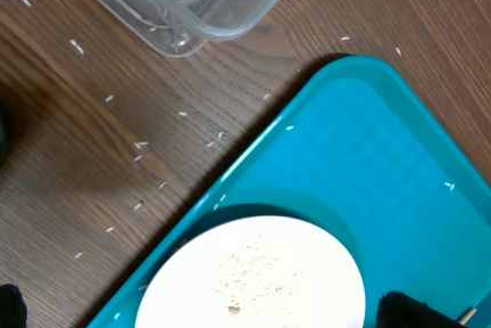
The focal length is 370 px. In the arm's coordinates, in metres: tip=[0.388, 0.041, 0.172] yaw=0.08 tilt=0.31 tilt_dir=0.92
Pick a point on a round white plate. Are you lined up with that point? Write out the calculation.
Round white plate: pixel (252, 310)
Spot straight below the gripper: (148, 167)
Offset right in the picture ≈ 0.080 m
Offset up in the picture ≈ -0.119 m
Picture right, in the arm's axes = (cos(yaw), sin(yaw)) = (cos(0.08), sin(0.08)) = (0.997, 0.080)
Picture up, in the arm's axes = (-sin(yaw), cos(yaw)) = (-0.080, 0.997)
Move = offset right · picture right + offset up · picture up = 0.080 · (0.997, 0.080) + (-0.119) · (-0.080, 0.997) = (0.089, -0.112) m
New position = tip + move = (0.388, 0.041) + (0.089, -0.112) = (0.477, -0.071) m
Length of the move = √(0.089² + (-0.112)²) = 0.143 m
Lined up (within 0.02 m)? 0.143 ≥ 0.02, so no
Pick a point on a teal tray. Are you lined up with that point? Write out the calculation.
Teal tray: pixel (354, 164)
Spot straight below the gripper: (148, 167)
Offset right in the picture ≈ 0.161 m
Offset up in the picture ≈ -0.002 m
Picture right, in the arm's axes = (cos(yaw), sin(yaw)) = (cos(0.08), sin(0.08)) = (0.997, 0.080)
Picture up, in the arm's axes = (-sin(yaw), cos(yaw)) = (-0.080, 0.997)
Move = offset right · picture right + offset up · picture up = 0.161 · (0.997, 0.080) + (-0.002) · (-0.080, 0.997) = (0.161, 0.011) m
New position = tip + move = (0.388, 0.041) + (0.161, 0.011) = (0.549, 0.052) m
Length of the move = √(0.161² + 0.011²) = 0.161 m
Lined up (within 0.02 m)? 0.161 ≥ 0.02, so no
